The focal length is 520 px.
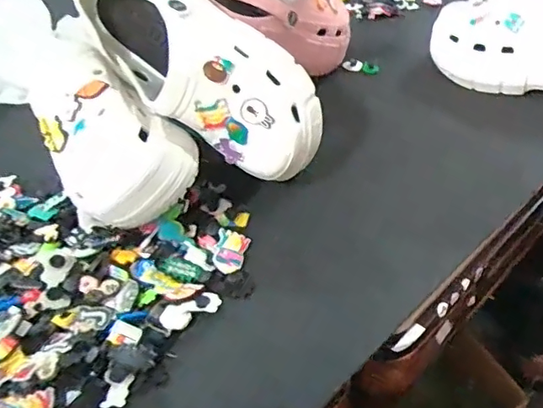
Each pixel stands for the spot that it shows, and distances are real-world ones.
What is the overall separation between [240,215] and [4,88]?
26.0 cm

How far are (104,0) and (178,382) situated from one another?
0.349 m

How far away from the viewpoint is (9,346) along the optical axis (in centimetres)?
46.5

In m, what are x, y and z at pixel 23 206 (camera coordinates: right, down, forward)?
(-0.233, 0.001, 0.592)

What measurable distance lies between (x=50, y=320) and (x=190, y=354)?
0.120 metres

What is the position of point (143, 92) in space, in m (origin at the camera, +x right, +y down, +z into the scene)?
(-0.108, -0.102, 0.517)

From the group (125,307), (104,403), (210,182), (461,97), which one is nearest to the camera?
(104,403)

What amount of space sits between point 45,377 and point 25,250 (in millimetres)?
138

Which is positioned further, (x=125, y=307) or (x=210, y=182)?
(x=210, y=182)

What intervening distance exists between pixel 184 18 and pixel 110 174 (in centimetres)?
14.9

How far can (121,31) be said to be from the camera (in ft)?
1.756

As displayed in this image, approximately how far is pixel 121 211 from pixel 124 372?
0.132m

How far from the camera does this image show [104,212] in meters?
0.488

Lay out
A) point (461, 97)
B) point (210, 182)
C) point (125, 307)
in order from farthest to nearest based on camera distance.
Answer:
point (461, 97), point (210, 182), point (125, 307)

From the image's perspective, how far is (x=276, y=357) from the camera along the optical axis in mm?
464

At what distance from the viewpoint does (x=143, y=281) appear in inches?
19.20

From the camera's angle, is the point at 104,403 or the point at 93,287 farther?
the point at 93,287

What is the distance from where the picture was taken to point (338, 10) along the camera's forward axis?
2.260 ft

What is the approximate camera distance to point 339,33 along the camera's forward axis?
2.244 feet

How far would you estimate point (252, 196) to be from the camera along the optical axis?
1.853 feet

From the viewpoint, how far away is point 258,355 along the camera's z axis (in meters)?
0.460

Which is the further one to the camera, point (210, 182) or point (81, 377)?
point (210, 182)

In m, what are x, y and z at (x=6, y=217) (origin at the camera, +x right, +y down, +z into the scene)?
(-0.241, 0.012, 0.574)
